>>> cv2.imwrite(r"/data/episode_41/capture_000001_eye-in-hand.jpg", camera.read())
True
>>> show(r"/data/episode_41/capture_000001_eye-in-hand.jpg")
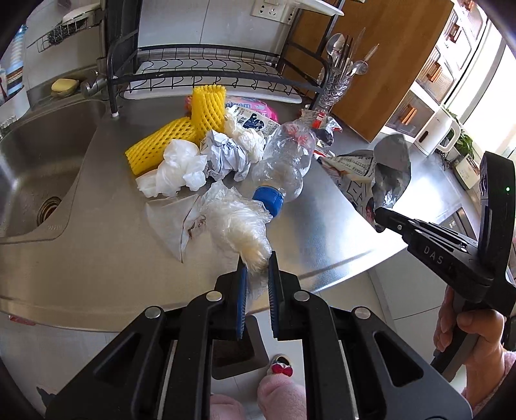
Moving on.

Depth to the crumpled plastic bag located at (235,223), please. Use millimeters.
122
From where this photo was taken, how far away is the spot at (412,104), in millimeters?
448
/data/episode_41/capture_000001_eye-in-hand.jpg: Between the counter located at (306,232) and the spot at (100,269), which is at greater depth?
counter located at (306,232)
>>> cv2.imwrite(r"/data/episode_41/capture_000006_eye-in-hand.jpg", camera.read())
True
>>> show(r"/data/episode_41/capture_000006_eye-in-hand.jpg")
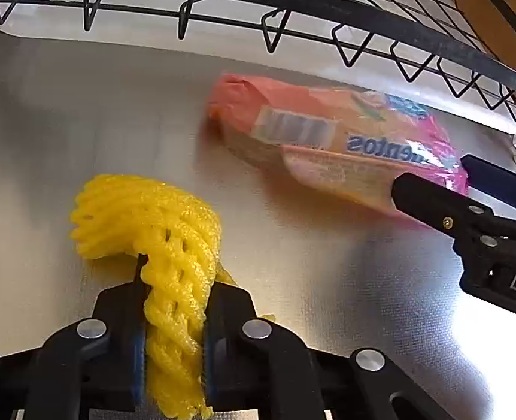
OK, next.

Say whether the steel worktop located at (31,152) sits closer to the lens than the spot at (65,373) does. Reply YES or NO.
NO
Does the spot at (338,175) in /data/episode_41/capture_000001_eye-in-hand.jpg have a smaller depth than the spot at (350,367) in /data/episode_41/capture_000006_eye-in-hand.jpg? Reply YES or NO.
NO
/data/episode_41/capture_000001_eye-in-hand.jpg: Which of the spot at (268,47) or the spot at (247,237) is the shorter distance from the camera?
spot at (247,237)
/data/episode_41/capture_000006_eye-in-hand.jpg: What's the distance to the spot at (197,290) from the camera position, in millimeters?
94
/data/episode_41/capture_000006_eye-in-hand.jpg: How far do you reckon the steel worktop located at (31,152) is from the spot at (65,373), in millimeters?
111
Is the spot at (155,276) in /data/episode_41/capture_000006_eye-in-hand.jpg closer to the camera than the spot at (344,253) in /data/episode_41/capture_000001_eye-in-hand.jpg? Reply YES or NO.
YES
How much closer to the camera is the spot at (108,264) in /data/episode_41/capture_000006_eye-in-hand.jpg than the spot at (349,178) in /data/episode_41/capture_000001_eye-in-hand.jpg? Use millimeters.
62
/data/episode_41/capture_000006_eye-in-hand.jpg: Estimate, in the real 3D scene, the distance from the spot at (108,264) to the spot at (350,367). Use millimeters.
94
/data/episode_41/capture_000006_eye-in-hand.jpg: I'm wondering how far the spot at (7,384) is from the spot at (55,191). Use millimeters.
91
